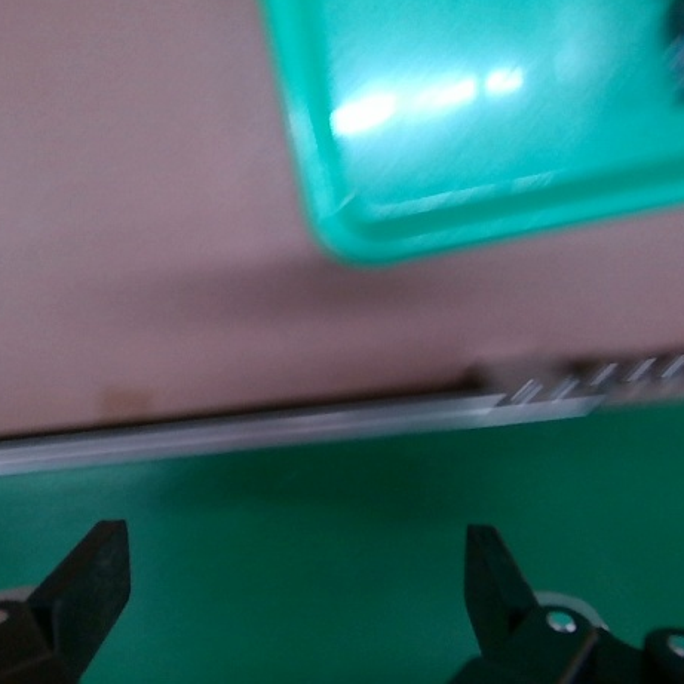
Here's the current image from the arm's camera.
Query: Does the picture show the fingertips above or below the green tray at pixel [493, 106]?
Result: The fingertips appear below the green tray at pixel [493, 106] in the picture.
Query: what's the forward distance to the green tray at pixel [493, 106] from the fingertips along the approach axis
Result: That'd be 12.0 cm.
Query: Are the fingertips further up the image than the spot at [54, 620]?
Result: Yes.
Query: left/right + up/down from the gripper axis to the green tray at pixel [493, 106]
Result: The in-plane displacement from the gripper axis to the green tray at pixel [493, 106] amounts to 8.3 cm to the right and 15.1 cm up.
